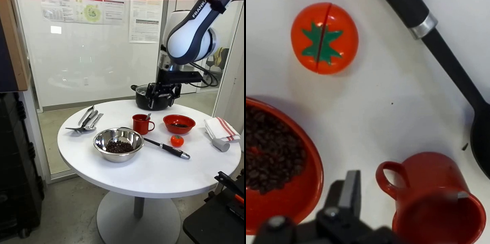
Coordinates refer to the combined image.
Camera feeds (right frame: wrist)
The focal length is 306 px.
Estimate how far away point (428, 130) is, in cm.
34.0
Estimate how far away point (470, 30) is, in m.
0.29
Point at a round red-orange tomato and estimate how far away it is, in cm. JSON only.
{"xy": [325, 39], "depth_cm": 25.1}
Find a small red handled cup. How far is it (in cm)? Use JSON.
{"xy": [433, 176], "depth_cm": 30.3}
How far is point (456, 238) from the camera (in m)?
0.31
